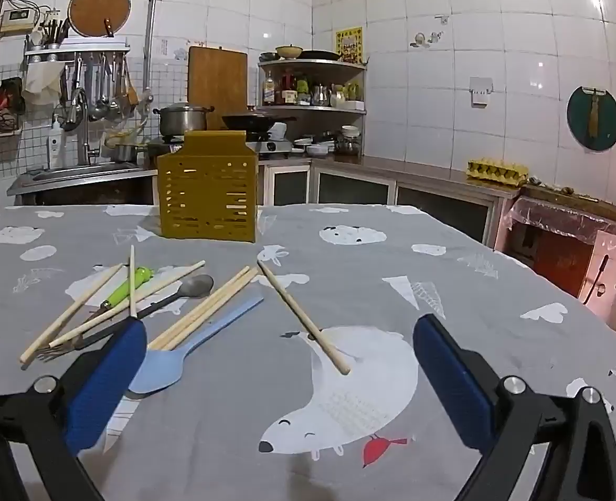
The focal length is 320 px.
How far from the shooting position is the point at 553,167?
52.31 inches

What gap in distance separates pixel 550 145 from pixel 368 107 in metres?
1.25

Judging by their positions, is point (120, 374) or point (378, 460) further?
point (378, 460)

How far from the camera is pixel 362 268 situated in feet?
1.37

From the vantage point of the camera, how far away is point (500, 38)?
4.232 ft

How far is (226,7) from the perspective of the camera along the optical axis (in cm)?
164.2

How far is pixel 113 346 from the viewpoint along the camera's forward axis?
0.259ft

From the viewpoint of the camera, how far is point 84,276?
0.33 meters

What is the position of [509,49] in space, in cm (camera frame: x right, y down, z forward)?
(116.7, -106.6, 128.0)

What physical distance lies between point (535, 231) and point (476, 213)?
0.43 meters

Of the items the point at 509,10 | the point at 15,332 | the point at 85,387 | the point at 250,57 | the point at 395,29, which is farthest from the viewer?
the point at 250,57

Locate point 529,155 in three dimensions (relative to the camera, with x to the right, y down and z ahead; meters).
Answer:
(1.226, -0.477, 1.410)

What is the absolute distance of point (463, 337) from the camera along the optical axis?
274 mm

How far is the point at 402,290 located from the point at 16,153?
181.7cm

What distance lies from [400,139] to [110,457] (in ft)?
7.02

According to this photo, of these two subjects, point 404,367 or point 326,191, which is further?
point 326,191

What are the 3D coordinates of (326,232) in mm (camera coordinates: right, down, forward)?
(31, -29, 539)

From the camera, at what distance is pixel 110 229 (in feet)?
1.55

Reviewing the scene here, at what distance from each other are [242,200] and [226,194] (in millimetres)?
25

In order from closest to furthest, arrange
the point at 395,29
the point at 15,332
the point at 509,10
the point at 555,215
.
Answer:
the point at 15,332
the point at 555,215
the point at 509,10
the point at 395,29

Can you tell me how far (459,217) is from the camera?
1.29 m

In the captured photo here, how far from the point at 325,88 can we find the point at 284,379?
209.7 centimetres

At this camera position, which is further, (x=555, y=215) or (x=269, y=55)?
(x=269, y=55)
